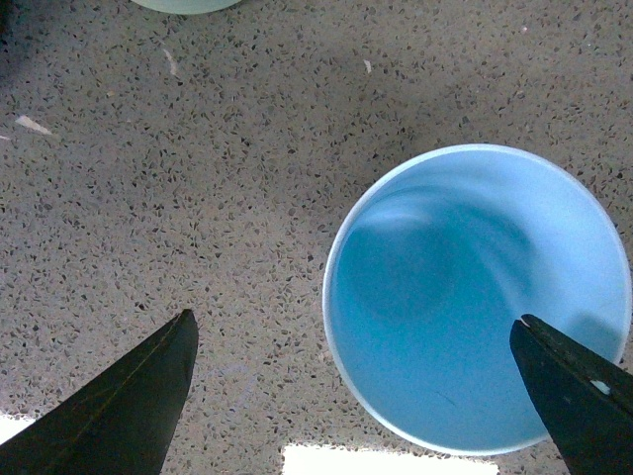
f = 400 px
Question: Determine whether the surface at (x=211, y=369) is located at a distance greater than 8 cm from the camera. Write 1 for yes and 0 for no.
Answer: 1

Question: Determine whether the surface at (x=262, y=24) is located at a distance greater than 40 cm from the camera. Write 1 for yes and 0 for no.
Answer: 0

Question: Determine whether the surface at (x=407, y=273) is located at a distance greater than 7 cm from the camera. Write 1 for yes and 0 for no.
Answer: 1

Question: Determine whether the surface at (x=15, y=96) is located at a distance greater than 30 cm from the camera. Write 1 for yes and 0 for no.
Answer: 0

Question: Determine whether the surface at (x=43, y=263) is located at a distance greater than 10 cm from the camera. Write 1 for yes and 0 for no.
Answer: 1

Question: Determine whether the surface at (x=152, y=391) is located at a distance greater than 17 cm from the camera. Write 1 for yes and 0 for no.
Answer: 0

